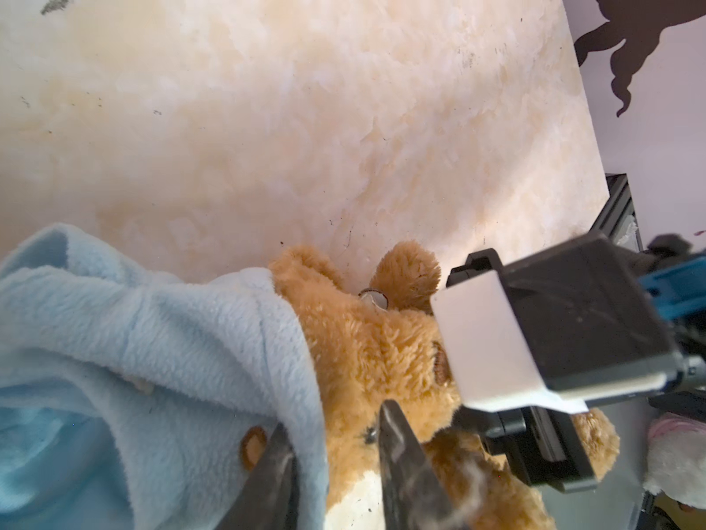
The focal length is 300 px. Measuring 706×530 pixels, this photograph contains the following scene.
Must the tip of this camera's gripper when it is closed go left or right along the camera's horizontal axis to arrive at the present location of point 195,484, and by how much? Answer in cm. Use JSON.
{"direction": "left", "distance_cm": 4.3}

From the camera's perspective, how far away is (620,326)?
6.5 cm

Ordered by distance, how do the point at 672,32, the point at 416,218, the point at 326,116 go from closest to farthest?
1. the point at 326,116
2. the point at 416,218
3. the point at 672,32

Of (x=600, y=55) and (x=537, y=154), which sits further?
(x=600, y=55)

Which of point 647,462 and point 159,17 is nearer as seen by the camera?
point 159,17

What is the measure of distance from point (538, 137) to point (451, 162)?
179 mm

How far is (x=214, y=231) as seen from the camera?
0.177 meters

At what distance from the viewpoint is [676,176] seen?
0.513 meters

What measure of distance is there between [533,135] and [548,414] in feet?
1.176

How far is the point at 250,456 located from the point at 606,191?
644mm

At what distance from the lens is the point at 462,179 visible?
0.304 meters

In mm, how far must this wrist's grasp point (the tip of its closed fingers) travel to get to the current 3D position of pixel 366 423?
18

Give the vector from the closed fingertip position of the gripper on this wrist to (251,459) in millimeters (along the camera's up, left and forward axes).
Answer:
(-8, 26, -6)

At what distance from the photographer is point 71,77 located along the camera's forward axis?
0.453ft

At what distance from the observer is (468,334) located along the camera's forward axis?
3.23 inches

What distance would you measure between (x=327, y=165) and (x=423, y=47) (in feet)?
0.513

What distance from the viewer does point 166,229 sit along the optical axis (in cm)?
16.3

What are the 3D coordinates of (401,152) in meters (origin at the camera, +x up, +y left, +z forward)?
(0.093, -0.042, 0.259)

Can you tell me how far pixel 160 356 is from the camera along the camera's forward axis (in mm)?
80

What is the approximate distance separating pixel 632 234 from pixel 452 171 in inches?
19.25

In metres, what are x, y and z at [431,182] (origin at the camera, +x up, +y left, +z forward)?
(0.074, -0.073, 0.280)

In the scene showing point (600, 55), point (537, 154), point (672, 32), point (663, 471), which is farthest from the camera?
point (663, 471)

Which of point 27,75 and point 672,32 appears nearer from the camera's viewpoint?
point 27,75

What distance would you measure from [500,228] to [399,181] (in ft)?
0.503

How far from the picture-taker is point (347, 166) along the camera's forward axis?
0.228 metres

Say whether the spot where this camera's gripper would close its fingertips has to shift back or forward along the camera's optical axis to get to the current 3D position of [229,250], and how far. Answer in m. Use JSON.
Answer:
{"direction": "forward", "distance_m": 0.086}

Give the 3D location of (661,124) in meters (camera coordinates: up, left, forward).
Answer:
(0.212, -0.495, 0.488)
